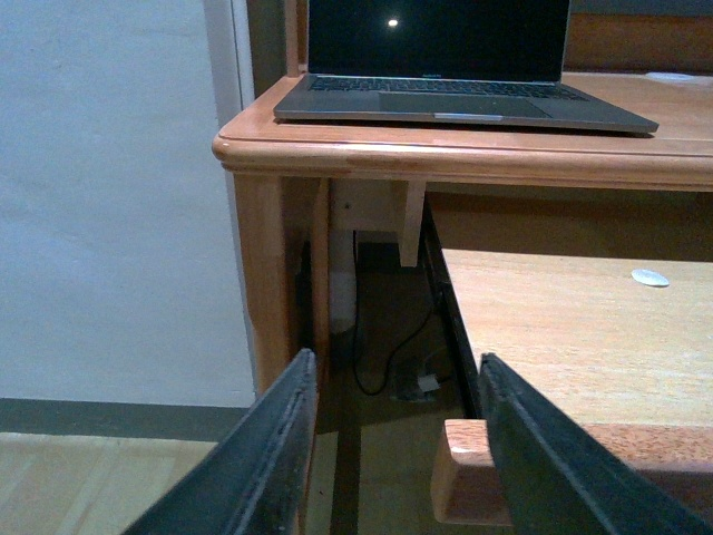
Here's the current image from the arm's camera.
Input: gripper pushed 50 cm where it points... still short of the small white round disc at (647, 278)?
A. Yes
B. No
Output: B
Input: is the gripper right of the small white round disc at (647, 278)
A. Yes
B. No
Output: B
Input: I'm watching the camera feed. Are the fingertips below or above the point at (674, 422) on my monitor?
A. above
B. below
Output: A
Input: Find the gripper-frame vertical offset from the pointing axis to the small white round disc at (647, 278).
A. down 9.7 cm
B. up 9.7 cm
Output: A
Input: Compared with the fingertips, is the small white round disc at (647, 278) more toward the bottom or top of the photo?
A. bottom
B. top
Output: B
